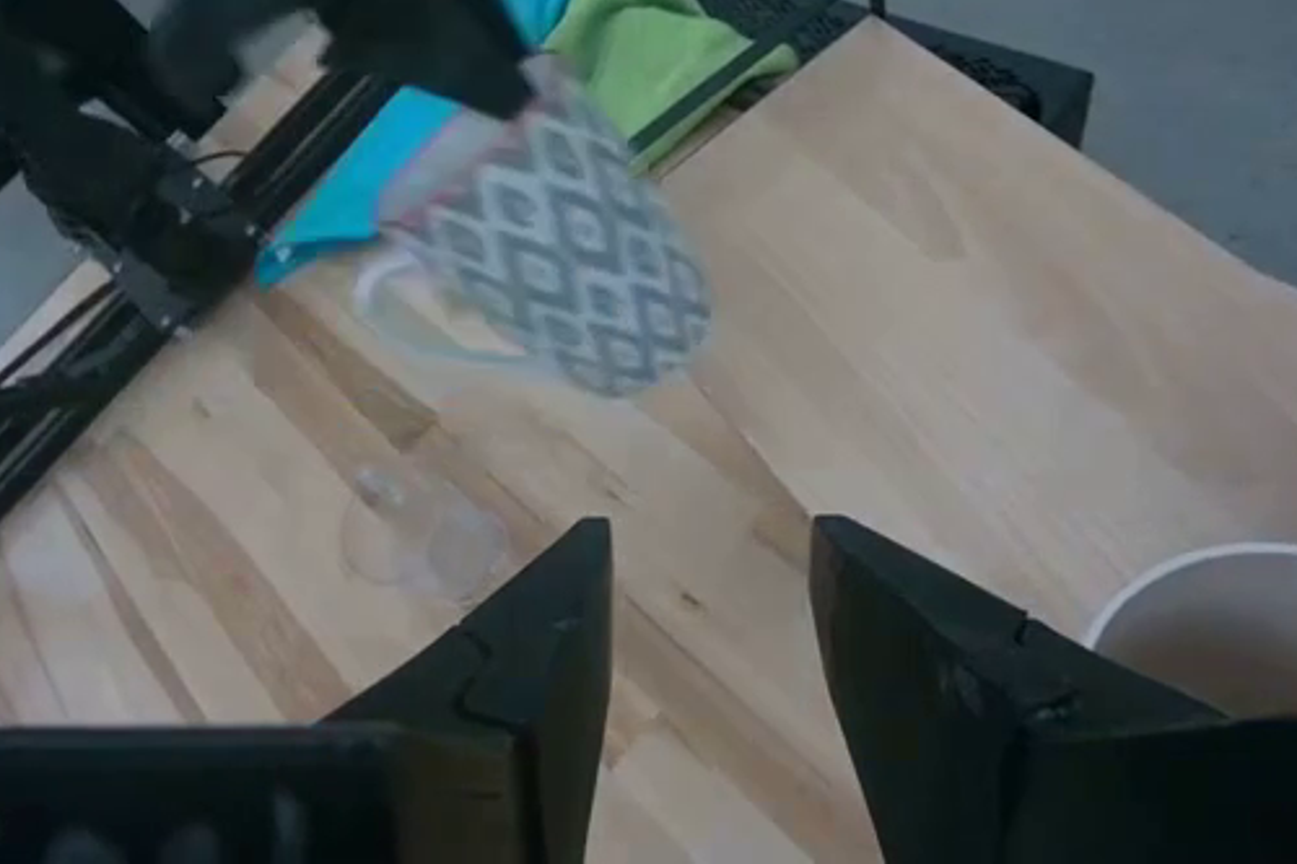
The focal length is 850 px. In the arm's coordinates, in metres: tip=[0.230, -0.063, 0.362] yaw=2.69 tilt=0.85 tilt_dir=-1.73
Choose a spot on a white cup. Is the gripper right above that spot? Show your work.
White cup: pixel (1282, 629)
Spot straight below the gripper: (858, 713)
Offset right in the image ≈ 0.108 m
Offset up in the image ≈ 0.007 m
Image right, in the arm's axes = (cos(yaw), sin(yaw)) = (cos(2.69), sin(2.69)) = (-0.900, 0.436)
Image up, in the arm's axes = (-sin(yaw), cos(yaw)) = (-0.436, -0.900)
Move = offset right · image right + offset up · image up = 0.108 · (-0.900, 0.436) + 0.007 · (-0.436, -0.900) = (-0.100, 0.041) m
Target = tip + move = (0.230, -0.063) + (-0.100, 0.041) = (0.130, -0.022) m
Distance to move = √((-0.100)² + 0.041²) = 0.108 m
Lined up (within 0.02 m)? 0.108 ≥ 0.02, so no
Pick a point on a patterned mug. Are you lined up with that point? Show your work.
Patterned mug: pixel (527, 216)
Spot straight below the gripper: (858, 713)
Offset right in the image ≈ -0.068 m
Offset up in the image ≈ 0.127 m
Image right, in the arm's axes = (cos(yaw), sin(yaw)) = (cos(2.69), sin(2.69)) = (-0.900, 0.436)
Image up, in the arm's axes = (-sin(yaw), cos(yaw)) = (-0.436, -0.900)
Move = offset right · image right + offset up · image up = -0.068 · (-0.900, 0.436) + 0.127 · (-0.436, -0.900) = (0.006, -0.144) m
Target = tip + move = (0.230, -0.063) + (0.006, -0.144) = (0.236, -0.207) m
Distance to move = √(0.006² + (-0.144)²) = 0.144 m
Lined up (within 0.02 m)? 0.144 ≥ 0.02, so no
